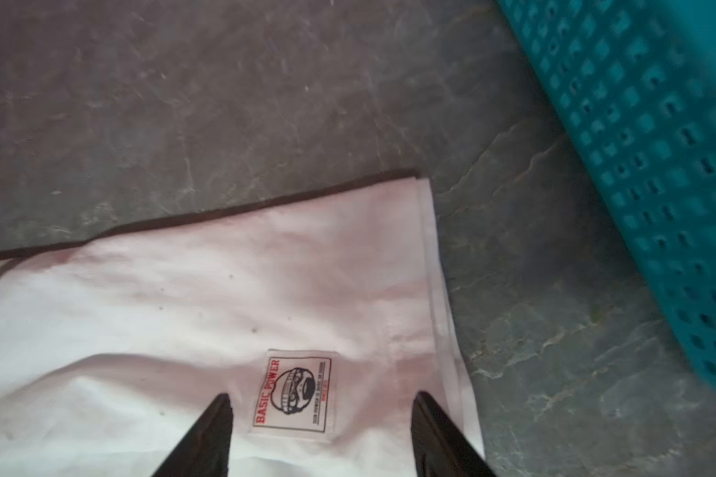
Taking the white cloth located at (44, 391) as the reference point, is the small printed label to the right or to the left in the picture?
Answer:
Right.
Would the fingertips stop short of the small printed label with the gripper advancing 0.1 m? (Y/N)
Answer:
N.
